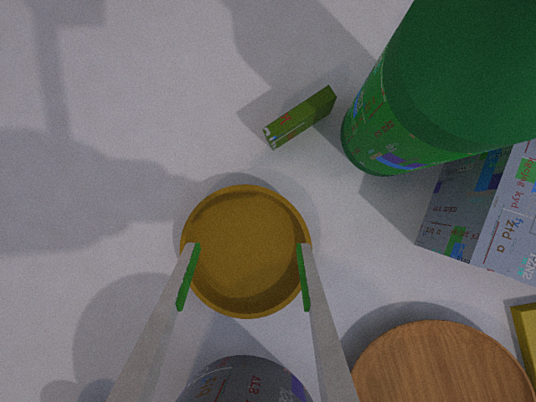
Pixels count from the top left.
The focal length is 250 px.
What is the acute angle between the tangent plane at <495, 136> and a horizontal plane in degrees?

56 deg

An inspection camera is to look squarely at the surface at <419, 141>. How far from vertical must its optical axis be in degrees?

90 deg

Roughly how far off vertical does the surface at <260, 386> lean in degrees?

5 deg

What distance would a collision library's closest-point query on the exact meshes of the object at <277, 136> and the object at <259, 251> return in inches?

1.2 inches

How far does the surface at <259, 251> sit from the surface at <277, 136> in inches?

3.7 inches

